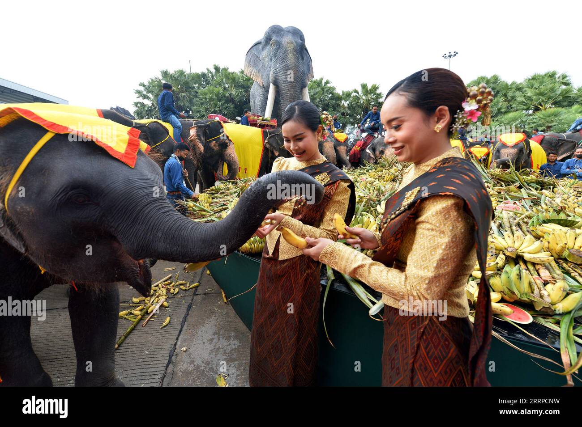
* **distance camera to the hair flower ornament seen at (473,108):** 3.6 feet.
* **relative depth the pile of fruit seen at (153,303) wrt pixel (93,328):** 4.0 feet.
* **pixel (292,116) or pixel (46,152) in front:** Pixel (46,152).
* **distance camera to pixel (137,280):** 4.4 feet.
* **distance between the hair flower ornament seen at (473,108) and the pile of fruit seen at (153,303):** 9.2 feet.
